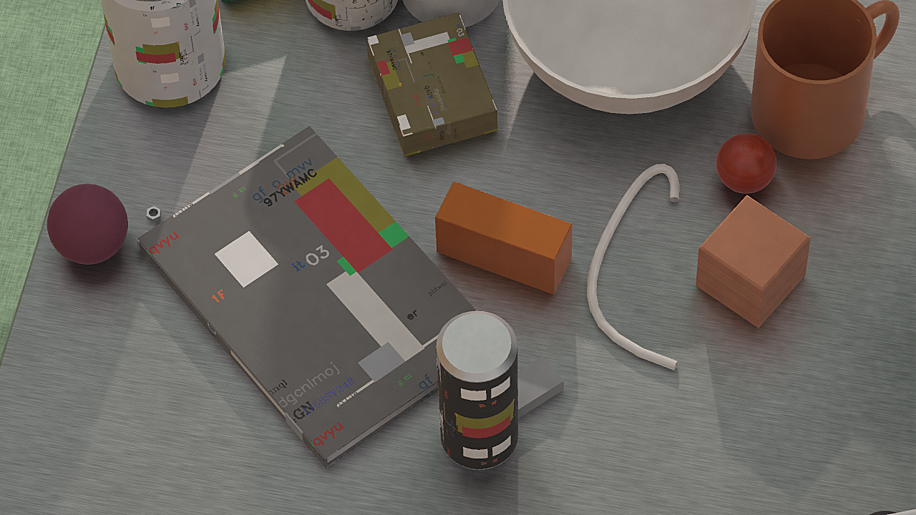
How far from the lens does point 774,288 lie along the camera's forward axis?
2.366 metres

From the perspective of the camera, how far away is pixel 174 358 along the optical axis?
2.388 meters

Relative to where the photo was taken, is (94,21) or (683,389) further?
(94,21)

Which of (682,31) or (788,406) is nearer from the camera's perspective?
(788,406)

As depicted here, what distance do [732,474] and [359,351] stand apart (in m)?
0.270

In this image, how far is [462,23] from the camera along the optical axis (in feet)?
8.175

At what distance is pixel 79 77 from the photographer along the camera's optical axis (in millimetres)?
3463

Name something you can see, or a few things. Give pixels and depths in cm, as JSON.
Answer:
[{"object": "mug", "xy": [816, 72], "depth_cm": 249.4}, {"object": "nut", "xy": [153, 210], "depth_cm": 244.7}]

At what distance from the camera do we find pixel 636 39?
8.240 feet

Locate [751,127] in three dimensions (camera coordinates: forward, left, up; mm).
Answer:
(2476, -212, 94)

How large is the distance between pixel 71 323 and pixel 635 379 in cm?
39.7

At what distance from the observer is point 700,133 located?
2.474 meters

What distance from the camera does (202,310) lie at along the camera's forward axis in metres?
2.392

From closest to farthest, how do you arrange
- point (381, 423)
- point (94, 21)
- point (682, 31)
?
point (381, 423) → point (682, 31) → point (94, 21)

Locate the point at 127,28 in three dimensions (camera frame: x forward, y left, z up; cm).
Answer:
(240.7, 23.2, 16.1)

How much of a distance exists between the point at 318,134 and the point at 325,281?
132mm

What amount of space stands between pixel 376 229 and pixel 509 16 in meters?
0.180

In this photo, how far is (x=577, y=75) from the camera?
8.181ft
